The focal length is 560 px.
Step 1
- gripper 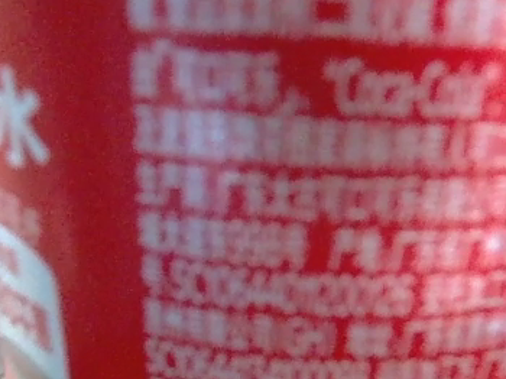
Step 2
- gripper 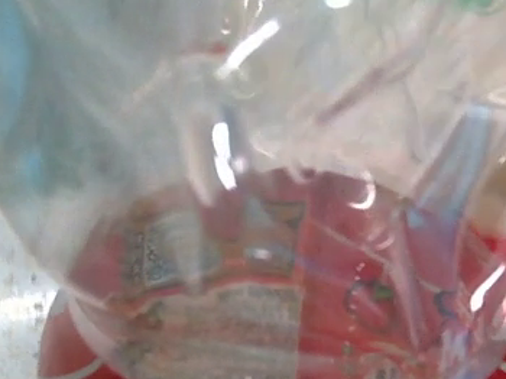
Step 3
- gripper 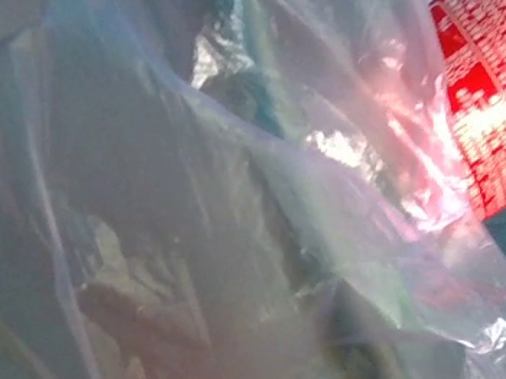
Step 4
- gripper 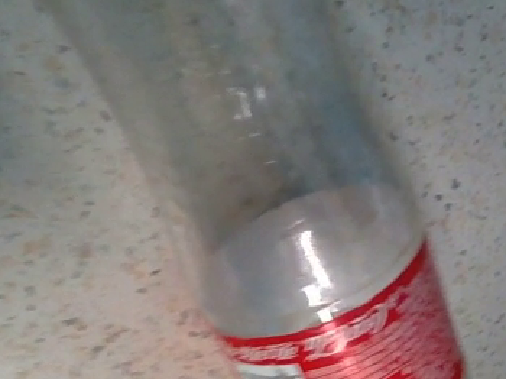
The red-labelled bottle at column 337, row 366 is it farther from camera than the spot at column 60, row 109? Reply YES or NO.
NO.
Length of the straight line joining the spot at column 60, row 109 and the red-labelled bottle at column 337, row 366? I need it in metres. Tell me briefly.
Estimated: 0.090 m.
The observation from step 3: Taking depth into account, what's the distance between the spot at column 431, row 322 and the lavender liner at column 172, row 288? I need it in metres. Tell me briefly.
~0.035 m
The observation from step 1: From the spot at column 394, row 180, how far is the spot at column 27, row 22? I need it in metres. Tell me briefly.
0.028 m
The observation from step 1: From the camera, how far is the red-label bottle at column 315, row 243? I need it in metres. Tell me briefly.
0.039 m or so.
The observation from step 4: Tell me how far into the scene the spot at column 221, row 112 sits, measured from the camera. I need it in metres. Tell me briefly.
Roughly 0.161 m.
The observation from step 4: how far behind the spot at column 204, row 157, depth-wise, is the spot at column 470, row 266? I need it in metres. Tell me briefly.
Just about 0.062 m.
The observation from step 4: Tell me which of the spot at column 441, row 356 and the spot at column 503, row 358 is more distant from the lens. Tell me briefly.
It would be the spot at column 503, row 358.
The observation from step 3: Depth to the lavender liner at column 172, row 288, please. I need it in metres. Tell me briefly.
I'd estimate 0.070 m.
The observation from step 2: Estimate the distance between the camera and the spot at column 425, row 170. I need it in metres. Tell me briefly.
Around 0.156 m.
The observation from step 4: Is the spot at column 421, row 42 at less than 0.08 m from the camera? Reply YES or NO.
NO.
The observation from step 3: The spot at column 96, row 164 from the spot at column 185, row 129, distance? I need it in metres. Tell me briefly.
That's roughly 0.012 m.
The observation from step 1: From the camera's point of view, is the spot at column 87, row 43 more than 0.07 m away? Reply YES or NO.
NO.
